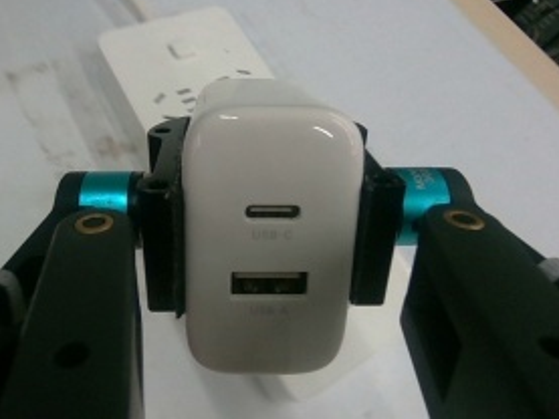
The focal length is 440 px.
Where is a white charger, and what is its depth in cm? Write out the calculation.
Location: (273, 152)
Endpoints: (186, 227), (354, 227)
Span in the image = 354 - 186 = 168 px
Real span ≈ 3.3 cm
Depth = focal length × real span / span in the image = 440 × 3.3 / 168 = 8.6 cm
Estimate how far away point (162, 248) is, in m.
0.089
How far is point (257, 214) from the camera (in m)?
0.085
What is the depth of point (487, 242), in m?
0.070
